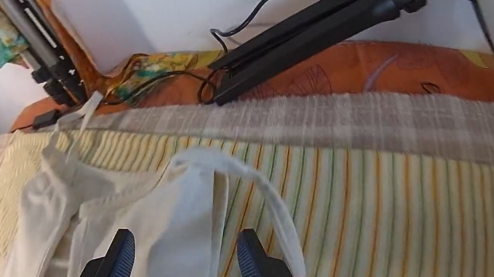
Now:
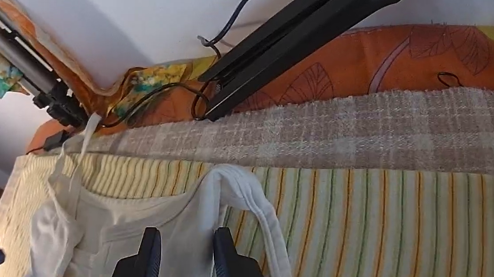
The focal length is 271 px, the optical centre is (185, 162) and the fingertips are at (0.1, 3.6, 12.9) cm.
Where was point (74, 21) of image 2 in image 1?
[88, 1]
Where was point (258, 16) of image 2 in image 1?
[269, 19]
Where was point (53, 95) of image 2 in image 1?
[56, 69]
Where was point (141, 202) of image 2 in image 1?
[146, 175]
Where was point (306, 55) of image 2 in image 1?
[308, 57]
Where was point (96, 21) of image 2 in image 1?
[111, 4]
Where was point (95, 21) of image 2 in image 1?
[110, 4]
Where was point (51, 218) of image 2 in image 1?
[45, 189]
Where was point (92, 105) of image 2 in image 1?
[91, 86]
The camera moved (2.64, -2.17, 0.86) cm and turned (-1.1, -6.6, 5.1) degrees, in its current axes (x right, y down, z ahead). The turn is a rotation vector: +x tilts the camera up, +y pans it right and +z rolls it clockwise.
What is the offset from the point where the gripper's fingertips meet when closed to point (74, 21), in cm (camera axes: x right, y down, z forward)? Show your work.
In image 1: (88, 1)
Lens distortion: noticeable, but triangulation still works here
Without the rotation = (88, 1) rotated by (1.1, 6.6, -5.1) degrees = (107, 8)
Parallax in x = 107 - 74 = 33 px
Pixels from centre = 107 - 185 = -78 px
Depth = (focal length * move right - pixels from centre * move ahead) / parallax = (271 * 2.64 - (-78) * 0.86) / 33 = (715.44 - (-67.08)) / 33 = 782.52 / 33 = 23.7 cm
Right of the camera ≈ -11.6 cm
Down from the camera ≈ -14.7 cm
From the fingertips = (right, down, depth) - fingertips = (-11.6, -14.7, 23.7) - (0.1, 3.6, 12.9) = (-11.7, -18.3, 10.8) cm
Between the fingers? no
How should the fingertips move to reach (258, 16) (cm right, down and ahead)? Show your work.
In image 1: (269, 19)
Lens distortion: noticeable, but triangulation still works here
Without the rotation = (269, 19) rotated by (1.1, 6.6, -5.1) degrees = (291, -3)
Parallax in x = 291 - 258 = 33 px
Pixels from centre = 291 - 185 = 106 px
Depth = (focal length * move right - pixels from centre * move ahead) / parallax = (271 * 2.64 - 106 * 0.86) / 33 = (715.44 - 91.16) / 33 = 624.28 / 33 = 18.9 cm
Right of the camera ≈ 5.9 cm
Down from the camera ≈ -11.7 cm
From the fingertips = (right, down, depth) - fingertips = (5.9, -11.7, 18.9) - (0.1, 3.6, 12.9) = (5.8, -15.3, 6.0) cm
Between the fingers? no
